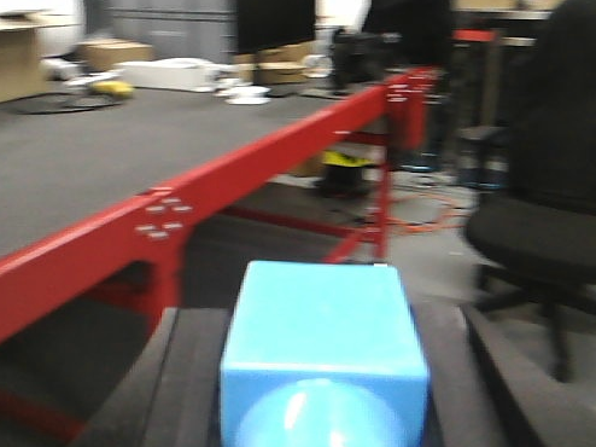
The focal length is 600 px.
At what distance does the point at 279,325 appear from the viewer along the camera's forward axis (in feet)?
0.313

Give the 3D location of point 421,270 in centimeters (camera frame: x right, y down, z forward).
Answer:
(49.5, 18.5, 238.9)

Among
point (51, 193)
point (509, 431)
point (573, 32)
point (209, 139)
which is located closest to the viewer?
point (509, 431)

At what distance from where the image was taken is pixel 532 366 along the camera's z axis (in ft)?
0.310

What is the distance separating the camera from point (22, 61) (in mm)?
1750

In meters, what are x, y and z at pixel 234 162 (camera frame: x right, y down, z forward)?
(-0.134, -0.130, 1.263)

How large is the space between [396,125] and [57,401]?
1340 mm

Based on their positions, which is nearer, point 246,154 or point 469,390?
point 469,390

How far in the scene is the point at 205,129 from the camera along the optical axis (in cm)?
144.9

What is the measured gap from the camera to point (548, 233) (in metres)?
1.782

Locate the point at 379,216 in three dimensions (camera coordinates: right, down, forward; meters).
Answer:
(0.308, -0.025, 2.248)

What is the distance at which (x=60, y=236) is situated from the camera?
898mm

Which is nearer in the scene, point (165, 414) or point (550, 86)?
point (165, 414)

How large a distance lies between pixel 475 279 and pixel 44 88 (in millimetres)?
1637

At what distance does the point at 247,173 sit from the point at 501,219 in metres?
0.951

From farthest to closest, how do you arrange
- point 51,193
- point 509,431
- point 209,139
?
point 209,139 > point 51,193 > point 509,431

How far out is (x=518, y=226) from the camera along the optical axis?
1826mm

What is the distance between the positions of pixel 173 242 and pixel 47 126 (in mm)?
594

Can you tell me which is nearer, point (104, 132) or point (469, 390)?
point (469, 390)

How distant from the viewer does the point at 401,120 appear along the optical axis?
2.070 metres

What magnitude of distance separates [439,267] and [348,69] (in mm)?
888

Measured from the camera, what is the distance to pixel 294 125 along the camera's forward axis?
4.951 feet

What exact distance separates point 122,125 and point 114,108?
0.683ft
